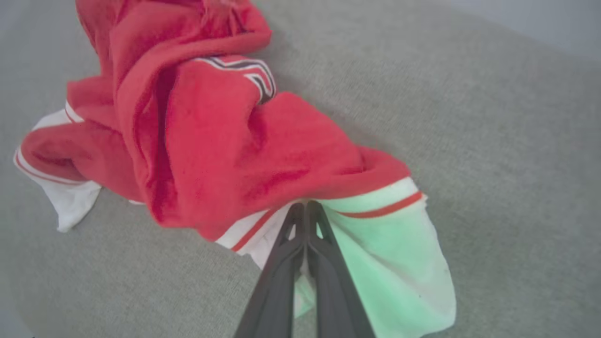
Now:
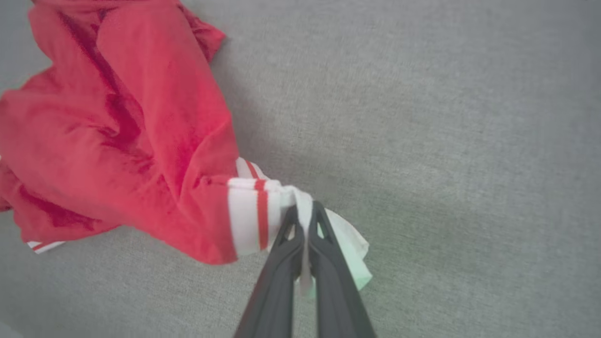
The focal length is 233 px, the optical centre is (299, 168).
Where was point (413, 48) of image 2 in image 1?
out of view
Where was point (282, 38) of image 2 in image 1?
[462, 164]
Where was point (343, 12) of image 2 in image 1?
[548, 145]
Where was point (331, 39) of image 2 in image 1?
[531, 185]
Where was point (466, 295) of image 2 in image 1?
out of view
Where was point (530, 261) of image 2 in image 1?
out of view
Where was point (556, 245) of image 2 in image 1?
out of view
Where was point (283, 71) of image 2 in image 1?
[460, 216]
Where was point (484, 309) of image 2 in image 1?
out of view
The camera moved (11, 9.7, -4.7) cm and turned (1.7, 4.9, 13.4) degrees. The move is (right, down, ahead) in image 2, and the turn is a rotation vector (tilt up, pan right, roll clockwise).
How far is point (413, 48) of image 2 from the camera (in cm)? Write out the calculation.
In image 1: out of view, so can't triangulate
Depth by eye ≈ 19.8 cm
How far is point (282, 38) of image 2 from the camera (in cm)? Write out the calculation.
In image 1: (462, 164)
Lens distortion: small
Corrected for the turn = (462, 164) rotated by (-1.7, -4.9, -13.4) degrees = (430, 138)
Shift in x = 430 − 282 = 148 px
Pixels from centre = 430 − 299 = 131 px
Depth = (focal length × move right − pixels from centre × move ahead) ÷ shift = (233 × 11 − 131 × (-4.7)) ÷ 148 = (2563 − (-615.7)) ÷ 148 = 3178.7 ÷ 148 = 21.5 cm
